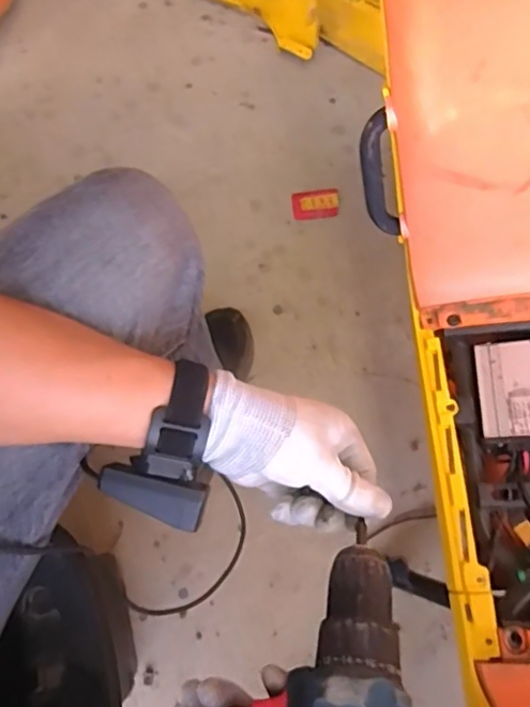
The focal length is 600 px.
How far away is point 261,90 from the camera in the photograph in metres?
1.003

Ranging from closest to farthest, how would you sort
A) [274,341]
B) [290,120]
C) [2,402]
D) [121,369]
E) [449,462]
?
1. [2,402]
2. [121,369]
3. [449,462]
4. [274,341]
5. [290,120]

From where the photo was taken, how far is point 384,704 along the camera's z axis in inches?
11.98

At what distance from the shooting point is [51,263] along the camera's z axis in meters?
0.365

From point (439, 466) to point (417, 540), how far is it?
258mm

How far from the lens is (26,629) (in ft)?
1.516

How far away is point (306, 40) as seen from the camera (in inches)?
38.82

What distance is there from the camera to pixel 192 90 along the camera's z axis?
100.4 centimetres

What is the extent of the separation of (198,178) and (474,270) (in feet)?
1.716

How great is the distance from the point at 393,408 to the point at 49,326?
0.595m

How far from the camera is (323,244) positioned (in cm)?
91.3

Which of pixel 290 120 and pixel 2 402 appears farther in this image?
pixel 290 120

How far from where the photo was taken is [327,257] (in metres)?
0.912

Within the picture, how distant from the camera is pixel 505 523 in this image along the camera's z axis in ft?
1.903

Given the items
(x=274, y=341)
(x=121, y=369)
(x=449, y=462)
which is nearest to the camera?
(x=121, y=369)

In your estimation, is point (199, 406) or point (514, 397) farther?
point (514, 397)

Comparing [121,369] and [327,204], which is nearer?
[121,369]

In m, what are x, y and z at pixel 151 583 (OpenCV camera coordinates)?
(-0.151, 0.304, 0.800)

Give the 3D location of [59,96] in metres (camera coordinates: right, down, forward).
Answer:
(-0.354, -0.444, 1.019)

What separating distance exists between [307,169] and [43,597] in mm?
726

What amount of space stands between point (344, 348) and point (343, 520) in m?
0.517

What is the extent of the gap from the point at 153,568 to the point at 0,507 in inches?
18.07

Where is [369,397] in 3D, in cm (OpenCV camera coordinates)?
(15.2, 6.2, 86.5)
